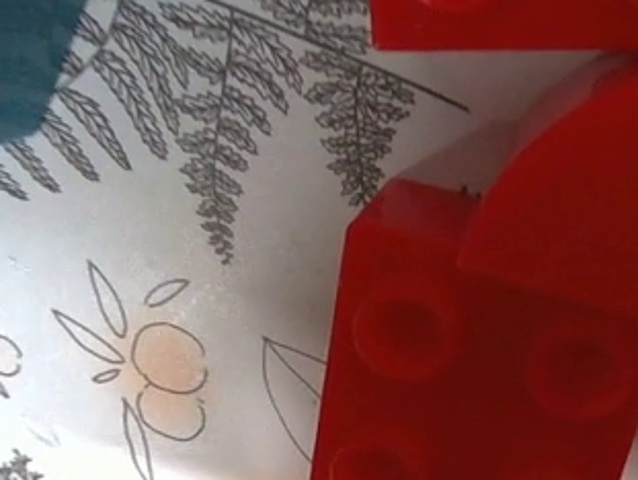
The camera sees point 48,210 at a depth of 10.6 cm.
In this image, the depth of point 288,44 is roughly 9.2 cm.
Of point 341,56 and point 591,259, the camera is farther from point 341,56.
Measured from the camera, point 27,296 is 11.1 cm away.
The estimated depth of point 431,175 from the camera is 9.1 cm.
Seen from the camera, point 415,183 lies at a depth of 9.1 cm.
